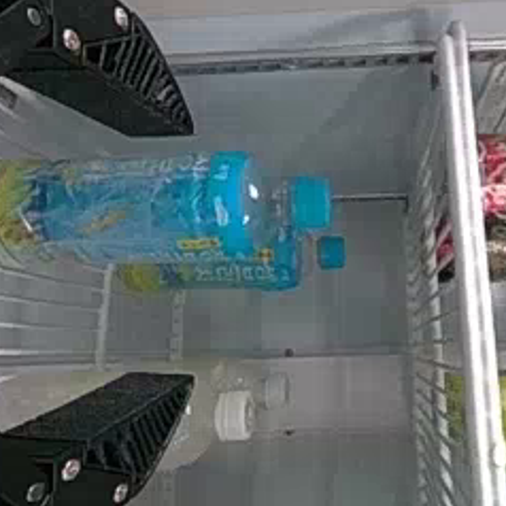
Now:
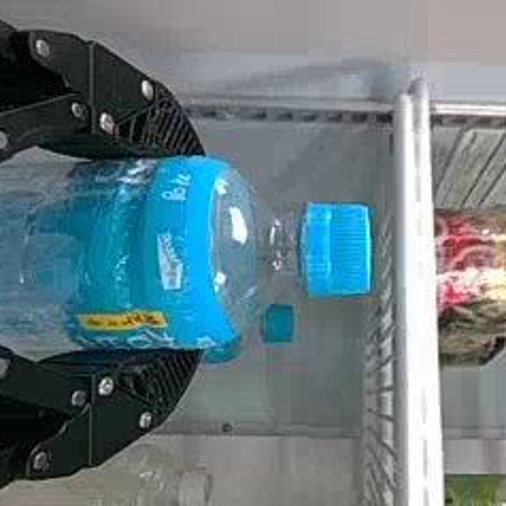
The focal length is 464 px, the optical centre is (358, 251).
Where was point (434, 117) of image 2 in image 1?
[471, 54]
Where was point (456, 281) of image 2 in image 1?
[495, 192]
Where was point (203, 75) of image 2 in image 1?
[269, 32]
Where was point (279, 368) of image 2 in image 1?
[330, 298]
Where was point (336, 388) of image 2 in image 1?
[383, 312]
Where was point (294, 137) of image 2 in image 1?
[345, 81]
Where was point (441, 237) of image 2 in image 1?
[481, 155]
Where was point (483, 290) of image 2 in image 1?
out of view
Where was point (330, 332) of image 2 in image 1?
[374, 263]
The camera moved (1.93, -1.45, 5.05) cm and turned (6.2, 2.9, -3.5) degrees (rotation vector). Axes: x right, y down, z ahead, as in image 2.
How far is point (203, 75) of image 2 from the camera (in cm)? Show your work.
In image 1: (269, 32)
Lens distortion: small
Corrected for the turn = (269, 32) rotated by (-6.2, -2.9, 3.5) degrees = (261, 83)
Shift in x = 261 - 203 = 58 px
Pixels from centre = 261 - 358 = -97 px
Depth = (focal length * move right - pixels from centre * move ahead) / shift = (464 * 1.93 - (-97) * 5.05) / 58 = (895.52 - (-489.85)) / 58 = 1385.37 / 58 = 23.9 cm
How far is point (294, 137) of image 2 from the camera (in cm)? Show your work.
In image 1: (345, 81)
Lens distortion: small
Corrected for the turn = (345, 81) rotated by (-6.2, -2.9, 3.5) degrees = (331, 135)
Shift in x = 331 - 294 = 37 px
Pixels from centre = 331 - 358 = -27 px
Depth = (focal length * move right - pixels from centre * move ahead) / shift = (464 * 1.93 - (-27) * 5.05) / 37 = (895.52 - (-136.35)) / 37 = 1031.87 / 37 = 27.9 cm
